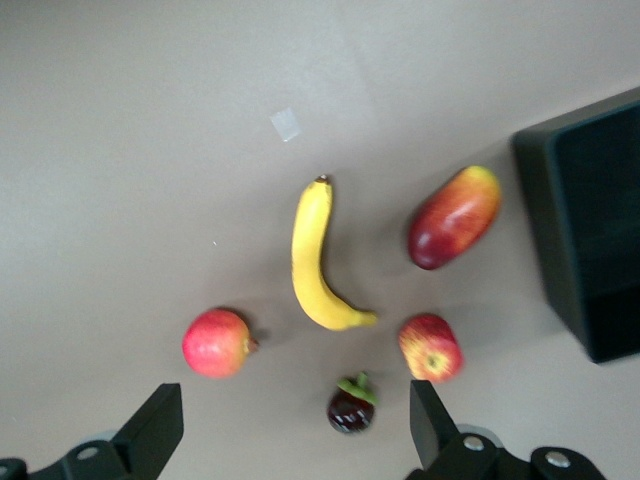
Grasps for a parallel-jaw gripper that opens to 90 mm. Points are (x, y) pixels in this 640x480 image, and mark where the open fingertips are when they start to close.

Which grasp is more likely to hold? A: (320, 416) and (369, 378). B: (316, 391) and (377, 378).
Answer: A

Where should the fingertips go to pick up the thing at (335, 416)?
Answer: [[319, 403], [383, 401]]

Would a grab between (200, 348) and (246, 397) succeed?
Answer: No

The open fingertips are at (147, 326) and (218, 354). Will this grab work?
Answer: No

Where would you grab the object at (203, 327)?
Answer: [[184, 326], [253, 358]]

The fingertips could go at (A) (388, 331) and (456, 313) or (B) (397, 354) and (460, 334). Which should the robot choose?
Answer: B

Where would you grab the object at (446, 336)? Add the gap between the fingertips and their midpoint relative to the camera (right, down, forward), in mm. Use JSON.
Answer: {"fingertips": [[396, 356], [463, 334]], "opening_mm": 82, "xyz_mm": [125, 119, 455]}

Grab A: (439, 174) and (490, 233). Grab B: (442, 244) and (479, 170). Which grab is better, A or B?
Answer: A

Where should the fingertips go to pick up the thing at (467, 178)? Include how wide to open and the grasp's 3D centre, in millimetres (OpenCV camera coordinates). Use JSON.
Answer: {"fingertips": [[433, 180], [486, 235]], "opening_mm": 86, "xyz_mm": [146, -38, 411]}

